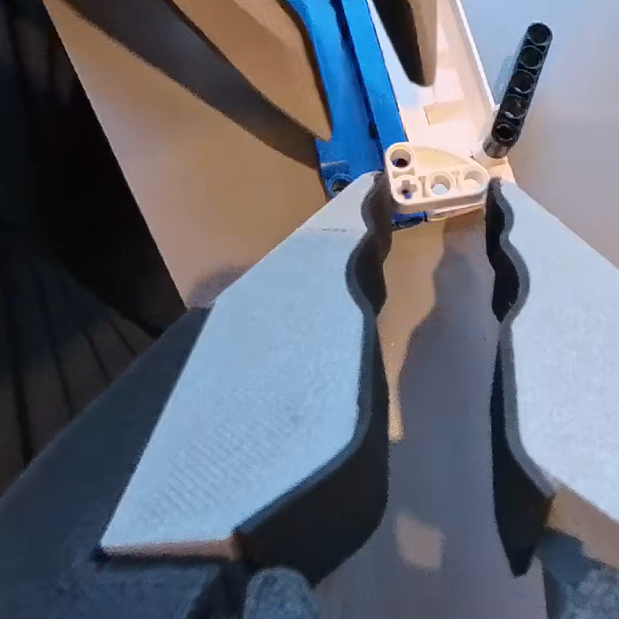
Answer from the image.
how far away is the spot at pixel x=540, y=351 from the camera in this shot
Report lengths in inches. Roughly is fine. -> ~3 in
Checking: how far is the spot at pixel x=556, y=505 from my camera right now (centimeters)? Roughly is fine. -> ~7 cm
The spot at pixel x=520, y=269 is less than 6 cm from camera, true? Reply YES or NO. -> NO
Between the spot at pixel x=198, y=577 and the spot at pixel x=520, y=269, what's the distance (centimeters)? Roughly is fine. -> ~6 cm
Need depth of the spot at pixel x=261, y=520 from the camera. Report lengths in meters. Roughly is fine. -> ~0.07 m
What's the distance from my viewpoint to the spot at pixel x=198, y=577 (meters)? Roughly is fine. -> ~0.07 m
